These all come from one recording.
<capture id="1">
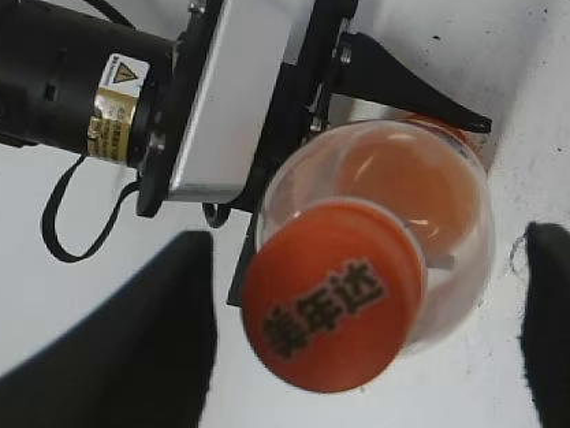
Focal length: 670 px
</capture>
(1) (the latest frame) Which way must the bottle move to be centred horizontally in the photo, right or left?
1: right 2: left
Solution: 2
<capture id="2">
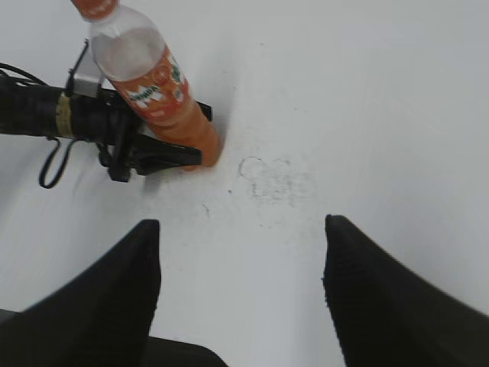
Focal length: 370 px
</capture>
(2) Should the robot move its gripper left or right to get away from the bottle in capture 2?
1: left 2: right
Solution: 2
